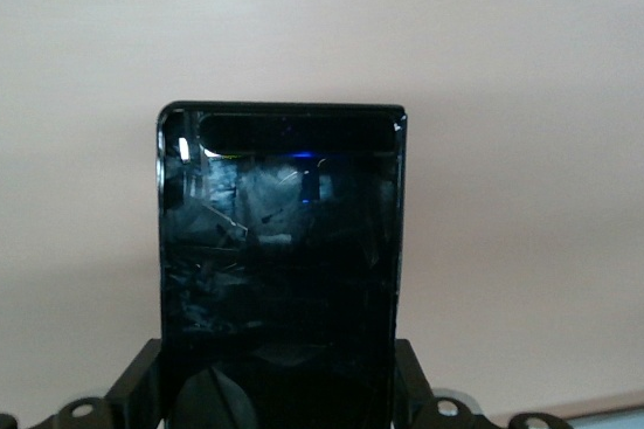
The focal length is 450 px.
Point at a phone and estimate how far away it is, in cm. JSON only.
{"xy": [281, 196], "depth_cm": 13.5}
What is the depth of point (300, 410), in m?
0.143
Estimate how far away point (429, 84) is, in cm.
29.7
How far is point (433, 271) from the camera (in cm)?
33.5
